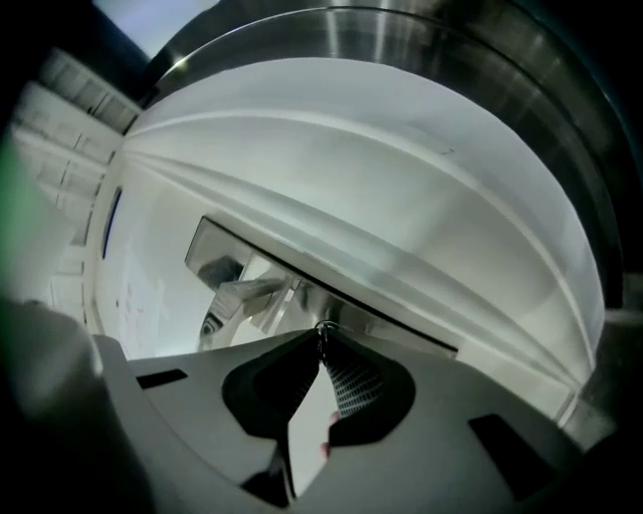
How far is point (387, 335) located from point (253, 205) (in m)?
0.165

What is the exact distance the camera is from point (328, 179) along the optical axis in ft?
0.342

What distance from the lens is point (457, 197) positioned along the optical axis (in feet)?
0.272

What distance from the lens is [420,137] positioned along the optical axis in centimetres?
8.7

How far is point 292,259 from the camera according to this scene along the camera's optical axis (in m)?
0.144

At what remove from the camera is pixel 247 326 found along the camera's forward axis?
0.146 m

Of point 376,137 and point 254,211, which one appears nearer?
point 376,137

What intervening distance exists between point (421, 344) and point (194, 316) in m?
0.263

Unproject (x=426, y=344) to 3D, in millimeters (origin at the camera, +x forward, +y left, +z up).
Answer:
(115, -98, -83)

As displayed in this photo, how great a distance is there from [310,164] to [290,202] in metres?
0.034

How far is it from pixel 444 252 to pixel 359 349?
0.290ft

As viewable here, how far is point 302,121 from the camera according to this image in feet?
0.328

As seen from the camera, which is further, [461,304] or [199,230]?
[199,230]

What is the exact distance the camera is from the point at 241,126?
0.113 m

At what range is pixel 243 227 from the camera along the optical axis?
0.503ft

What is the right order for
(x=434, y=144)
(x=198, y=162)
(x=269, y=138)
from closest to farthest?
(x=434, y=144) < (x=269, y=138) < (x=198, y=162)

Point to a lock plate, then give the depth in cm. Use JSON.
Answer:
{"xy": [216, 250], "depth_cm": 15.0}

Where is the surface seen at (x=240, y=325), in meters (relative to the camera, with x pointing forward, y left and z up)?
(0.147, 0.091, -0.076)

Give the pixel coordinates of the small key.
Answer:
(322, 329)
